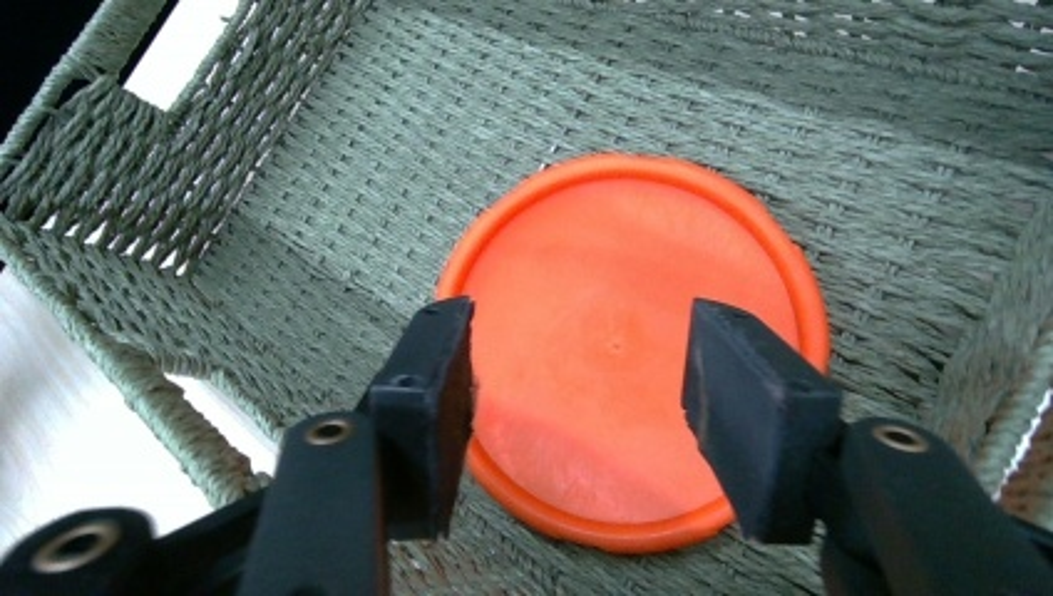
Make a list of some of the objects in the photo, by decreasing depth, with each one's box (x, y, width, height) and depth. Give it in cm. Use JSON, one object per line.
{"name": "gray woven basket", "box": [0, 0, 1053, 594], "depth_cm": 33.4}
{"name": "orange plastic lid", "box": [437, 154, 392, 400], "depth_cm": 22.6}

